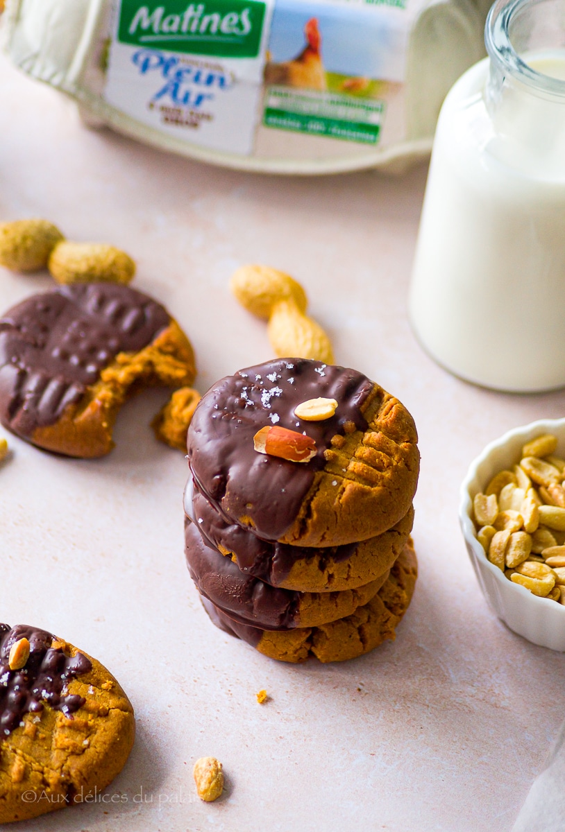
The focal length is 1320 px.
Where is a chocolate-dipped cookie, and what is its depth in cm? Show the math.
Location: (321, 483)
Endpoints: (189, 428), (416, 478)
Span in the image = sqrt((416 - 189)^2 + (478 - 428)^2) = 232 px
Real span: about 5.8 cm
Depth = focal length * real span / span in the image = 1320 * 5.8 / 232 = 33.0 cm
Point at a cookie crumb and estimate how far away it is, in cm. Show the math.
Location: (175, 417)
Endpoints: (166, 444), (188, 387)
Span in the image = sqrt((188 - 166)^2 + (444 - 387)^2) = 61 px
Real span: about 1.9 cm
Depth = focal length * real span / span in the image = 1320 * 1.9 / 61 = 41.1 cm
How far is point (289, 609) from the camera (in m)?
0.35
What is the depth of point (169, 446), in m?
0.42
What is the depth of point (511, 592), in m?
0.36
